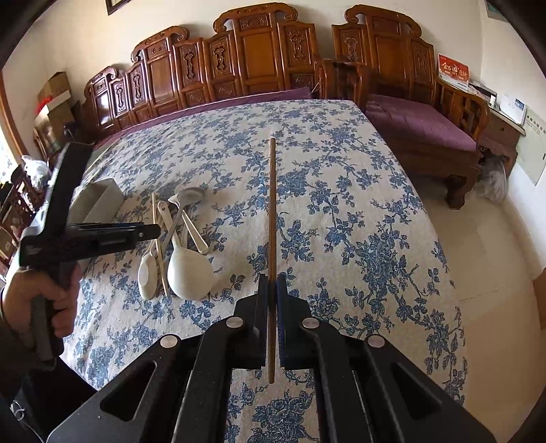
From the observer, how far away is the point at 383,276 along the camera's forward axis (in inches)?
7.84

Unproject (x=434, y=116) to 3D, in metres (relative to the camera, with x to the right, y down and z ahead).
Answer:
(0.819, -0.572, 0.703)

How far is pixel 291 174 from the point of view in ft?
1.071

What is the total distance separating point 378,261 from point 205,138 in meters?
0.463

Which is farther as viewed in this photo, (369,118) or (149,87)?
(149,87)

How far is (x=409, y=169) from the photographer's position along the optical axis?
0.719 meters

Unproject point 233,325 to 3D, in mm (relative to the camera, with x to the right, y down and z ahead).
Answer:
(-15, 38, 77)

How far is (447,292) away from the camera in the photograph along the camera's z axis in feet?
0.555

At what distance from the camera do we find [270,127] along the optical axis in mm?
456

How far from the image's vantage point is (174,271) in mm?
206

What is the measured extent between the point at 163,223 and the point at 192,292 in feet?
0.463

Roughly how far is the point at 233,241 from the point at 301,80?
118.8 centimetres

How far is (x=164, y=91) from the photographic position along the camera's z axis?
109.6cm

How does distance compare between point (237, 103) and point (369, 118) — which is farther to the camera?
point (237, 103)

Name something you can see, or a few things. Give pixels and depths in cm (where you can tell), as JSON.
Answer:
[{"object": "purple-cushioned bench", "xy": [423, 125], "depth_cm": 61.1}, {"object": "white ladle", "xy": [189, 269], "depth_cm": 21.1}, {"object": "brown chopstick", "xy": [272, 218]}]

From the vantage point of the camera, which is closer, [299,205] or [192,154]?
[299,205]

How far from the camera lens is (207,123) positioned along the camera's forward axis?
1.792 feet

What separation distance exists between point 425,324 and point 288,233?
7.53 inches
